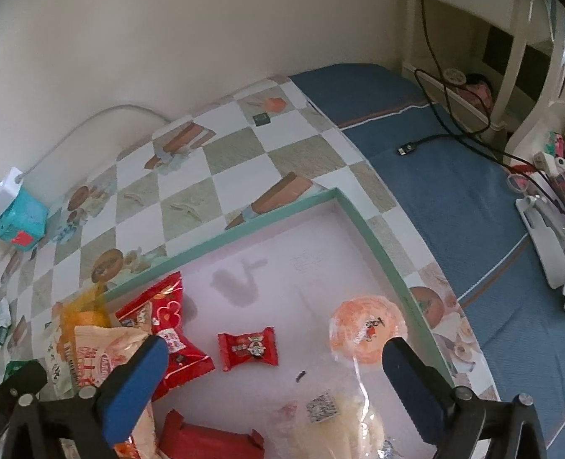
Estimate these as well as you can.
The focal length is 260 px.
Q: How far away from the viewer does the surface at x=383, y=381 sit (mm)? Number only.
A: 151
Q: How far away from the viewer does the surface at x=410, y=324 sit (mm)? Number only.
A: 161
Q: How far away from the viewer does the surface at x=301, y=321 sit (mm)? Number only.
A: 183
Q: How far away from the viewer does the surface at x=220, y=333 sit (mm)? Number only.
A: 186
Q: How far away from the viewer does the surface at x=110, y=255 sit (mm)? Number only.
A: 245
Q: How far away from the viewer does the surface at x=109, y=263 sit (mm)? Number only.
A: 241
